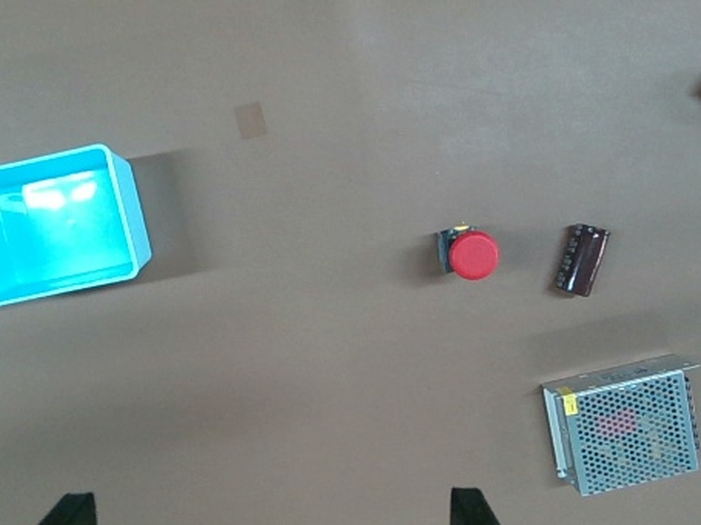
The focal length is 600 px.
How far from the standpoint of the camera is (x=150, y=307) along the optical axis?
21.27 inches

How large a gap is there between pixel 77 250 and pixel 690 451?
1.918 ft

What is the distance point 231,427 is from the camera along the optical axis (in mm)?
557

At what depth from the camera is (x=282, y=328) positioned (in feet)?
1.804

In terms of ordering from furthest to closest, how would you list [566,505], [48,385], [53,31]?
[566,505], [48,385], [53,31]

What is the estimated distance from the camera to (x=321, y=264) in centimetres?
54.6

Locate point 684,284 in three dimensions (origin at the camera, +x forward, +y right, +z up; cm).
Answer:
(56.8, 30.9, -2.0)

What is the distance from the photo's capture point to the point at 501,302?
56.0cm

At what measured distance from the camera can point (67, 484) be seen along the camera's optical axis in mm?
553

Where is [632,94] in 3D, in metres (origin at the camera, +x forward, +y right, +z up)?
(0.546, 0.249, 0.148)

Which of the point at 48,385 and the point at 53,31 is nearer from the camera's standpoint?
the point at 53,31

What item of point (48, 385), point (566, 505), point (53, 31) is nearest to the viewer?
point (53, 31)

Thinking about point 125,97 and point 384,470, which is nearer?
point 125,97

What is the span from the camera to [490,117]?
1.773ft

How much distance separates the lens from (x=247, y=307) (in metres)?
0.546

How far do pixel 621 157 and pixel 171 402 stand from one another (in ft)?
1.541

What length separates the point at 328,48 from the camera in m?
0.525

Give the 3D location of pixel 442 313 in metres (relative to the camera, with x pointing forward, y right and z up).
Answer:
(0.557, 0.085, -0.047)

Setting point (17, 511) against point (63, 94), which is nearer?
point (63, 94)

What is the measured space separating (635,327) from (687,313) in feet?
0.165

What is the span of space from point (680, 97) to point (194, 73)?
1.412ft

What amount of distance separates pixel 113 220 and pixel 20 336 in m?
0.142

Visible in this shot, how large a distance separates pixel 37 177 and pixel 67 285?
102 millimetres
